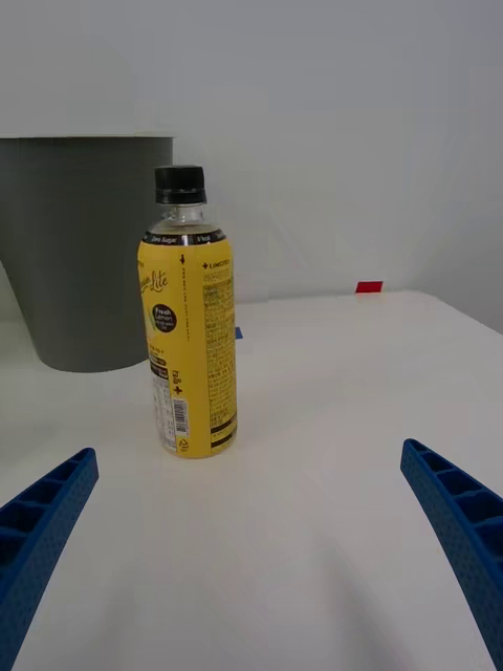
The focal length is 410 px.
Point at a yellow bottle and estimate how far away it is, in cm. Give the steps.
Position in the image: (189, 315)
Opposite edges: (180, 165), (195, 459)
Size in pixels = √((195 - 180)² + (459 - 165)²) = 294 px
Real size ≈ 20.5 cm
Depth = focal length · real size / size in pixels = 410 · 20.5 / 294 = 28.6 cm
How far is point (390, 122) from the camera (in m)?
0.549
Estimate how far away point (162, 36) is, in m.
0.452
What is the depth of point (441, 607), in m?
0.211
